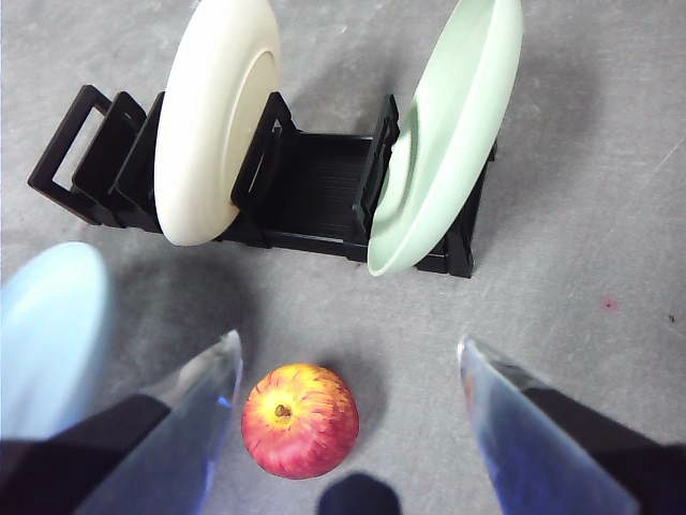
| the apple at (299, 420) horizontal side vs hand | left |
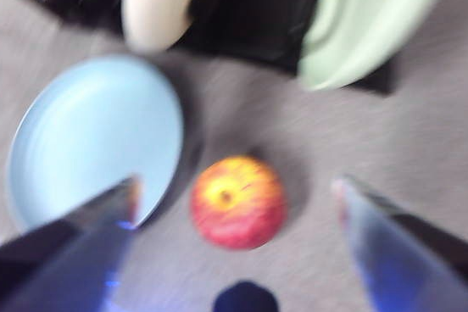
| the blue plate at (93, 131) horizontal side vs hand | left |
